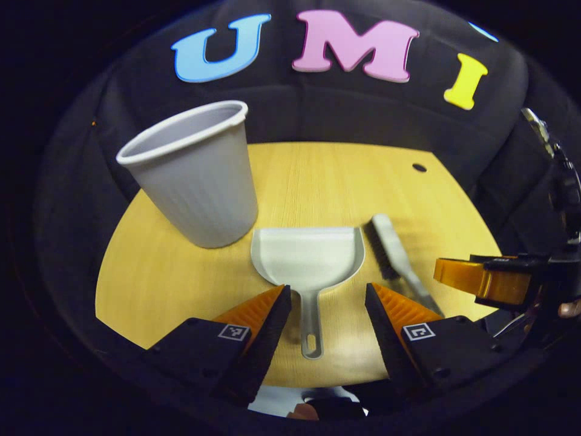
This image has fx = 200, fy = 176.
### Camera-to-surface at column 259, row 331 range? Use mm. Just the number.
87

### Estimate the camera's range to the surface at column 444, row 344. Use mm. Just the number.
46

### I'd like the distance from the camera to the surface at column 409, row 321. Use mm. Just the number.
78

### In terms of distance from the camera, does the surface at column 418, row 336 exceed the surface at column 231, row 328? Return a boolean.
false

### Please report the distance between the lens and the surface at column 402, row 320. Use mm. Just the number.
82

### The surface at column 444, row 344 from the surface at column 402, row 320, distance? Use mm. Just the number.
36

